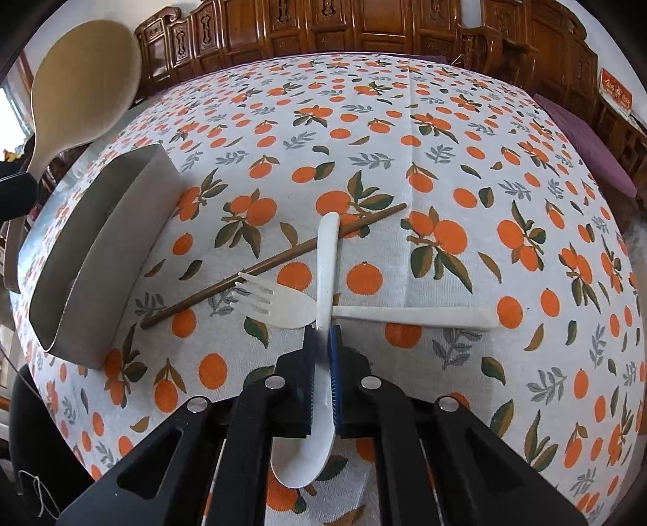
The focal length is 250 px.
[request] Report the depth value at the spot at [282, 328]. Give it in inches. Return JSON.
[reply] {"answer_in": 5.3}
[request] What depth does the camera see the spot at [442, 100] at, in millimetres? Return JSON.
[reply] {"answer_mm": 253}
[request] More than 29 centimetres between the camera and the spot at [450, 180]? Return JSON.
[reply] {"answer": false}
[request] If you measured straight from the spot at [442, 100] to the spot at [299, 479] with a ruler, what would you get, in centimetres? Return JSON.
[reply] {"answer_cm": 41.7}
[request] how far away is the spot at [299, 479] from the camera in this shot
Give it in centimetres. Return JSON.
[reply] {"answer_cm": 9.3}
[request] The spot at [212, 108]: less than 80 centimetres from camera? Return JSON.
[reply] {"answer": true}
